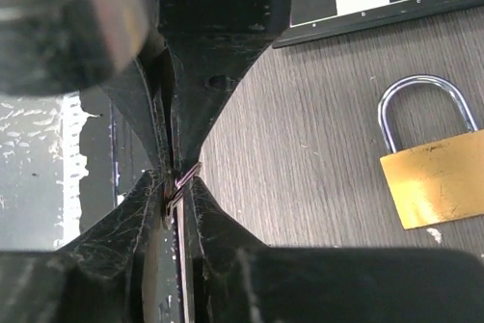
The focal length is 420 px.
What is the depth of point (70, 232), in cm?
41.6
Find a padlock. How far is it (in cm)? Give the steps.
Pixel: (449, 177)
Opposite edges: (415, 75), (464, 217)
Size in the image = √((464 − 415)² + (217 − 75)²) = 150 px
Actual size ≈ 9.9 cm
Distance = focal length × actual size / size in the image = 420 × 9.9 / 150 = 27.7 cm
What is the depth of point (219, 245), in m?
0.083
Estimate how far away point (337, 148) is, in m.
0.311
